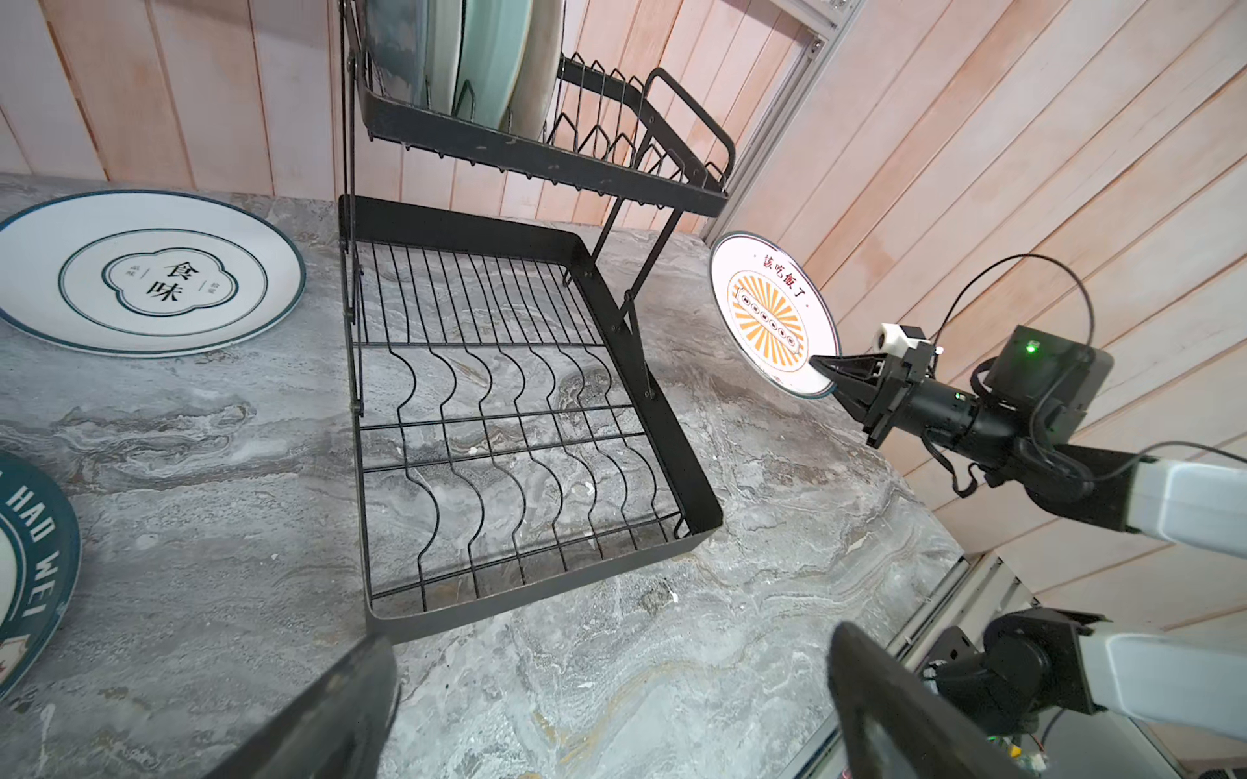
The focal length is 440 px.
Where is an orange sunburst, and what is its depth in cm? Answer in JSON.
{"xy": [769, 317], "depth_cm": 49.9}
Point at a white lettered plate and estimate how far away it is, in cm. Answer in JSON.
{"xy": [147, 277], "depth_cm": 38.7}
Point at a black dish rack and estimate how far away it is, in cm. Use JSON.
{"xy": [499, 419], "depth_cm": 44.3}
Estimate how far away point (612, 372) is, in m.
0.554
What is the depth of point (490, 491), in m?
0.394
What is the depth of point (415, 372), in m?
0.436
